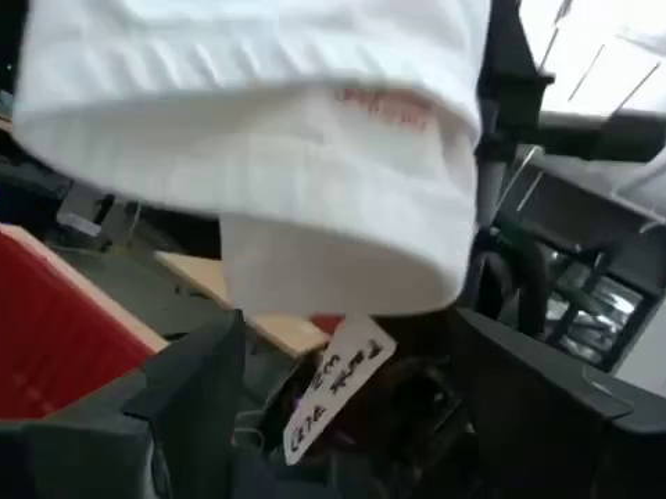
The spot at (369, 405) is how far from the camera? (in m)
0.247

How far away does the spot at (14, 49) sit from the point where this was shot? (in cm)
258.9

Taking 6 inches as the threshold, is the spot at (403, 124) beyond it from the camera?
No.

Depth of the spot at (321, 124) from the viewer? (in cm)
11.1

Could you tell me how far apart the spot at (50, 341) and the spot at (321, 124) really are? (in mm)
599

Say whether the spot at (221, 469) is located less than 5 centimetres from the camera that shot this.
No.

